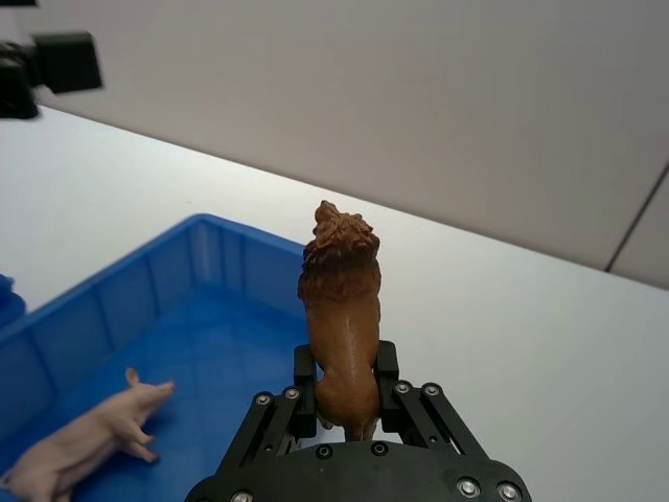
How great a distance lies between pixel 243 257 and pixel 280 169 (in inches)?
11.25

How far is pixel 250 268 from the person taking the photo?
36.7 cm

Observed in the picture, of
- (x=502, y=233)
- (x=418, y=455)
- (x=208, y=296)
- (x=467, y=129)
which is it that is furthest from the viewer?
(x=502, y=233)

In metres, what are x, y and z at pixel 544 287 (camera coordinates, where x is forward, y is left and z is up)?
(0.452, -0.233, -0.039)

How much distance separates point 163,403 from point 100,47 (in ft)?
1.996

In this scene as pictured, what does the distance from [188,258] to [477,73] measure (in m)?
0.362

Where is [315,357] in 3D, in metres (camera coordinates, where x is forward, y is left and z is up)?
(0.159, 0.007, -0.041)

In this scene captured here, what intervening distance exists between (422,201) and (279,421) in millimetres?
457

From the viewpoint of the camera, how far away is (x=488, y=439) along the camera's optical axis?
29.4cm

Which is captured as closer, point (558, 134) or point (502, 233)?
point (558, 134)

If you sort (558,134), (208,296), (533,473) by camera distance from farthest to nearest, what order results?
1. (558,134)
2. (208,296)
3. (533,473)

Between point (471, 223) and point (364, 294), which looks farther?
point (471, 223)

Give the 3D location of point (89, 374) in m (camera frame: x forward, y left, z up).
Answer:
(0.296, 0.176, -0.090)

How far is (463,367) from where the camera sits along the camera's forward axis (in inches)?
13.64

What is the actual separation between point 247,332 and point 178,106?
1.477ft

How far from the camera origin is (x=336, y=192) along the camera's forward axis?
59.0cm

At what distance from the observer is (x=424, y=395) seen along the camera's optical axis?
0.468 feet

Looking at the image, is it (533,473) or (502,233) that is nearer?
(533,473)

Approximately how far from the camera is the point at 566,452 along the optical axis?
29.0cm

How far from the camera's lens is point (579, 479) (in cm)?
27.5

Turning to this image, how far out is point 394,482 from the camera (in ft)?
0.335

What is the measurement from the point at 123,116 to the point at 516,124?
2.025 feet

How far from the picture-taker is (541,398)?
32.7 centimetres
